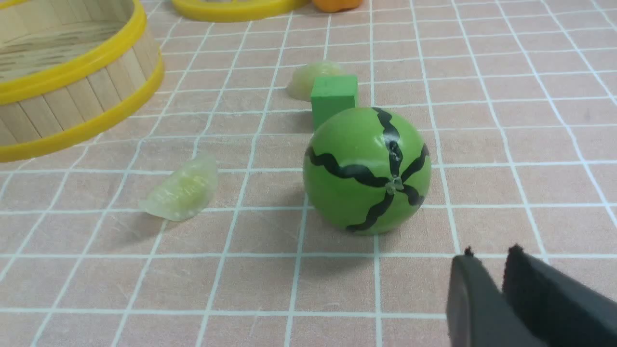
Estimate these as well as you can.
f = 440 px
Query: With x growing to the right, is centre_x minus the dumpling's x less than zero?
Result: no
Query: Putting the toy watermelon and the dumpling in a lunchbox without changing their sideways order in the image, on which side does the dumpling end up: left or right?
Result: left
